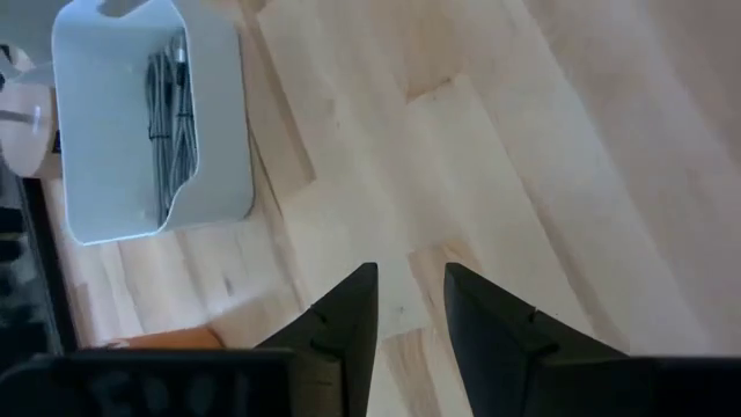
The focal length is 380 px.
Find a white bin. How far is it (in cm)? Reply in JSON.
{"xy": [104, 45], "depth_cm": 33.4}
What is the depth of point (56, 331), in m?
0.445
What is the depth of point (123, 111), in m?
0.347
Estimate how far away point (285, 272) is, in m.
0.305
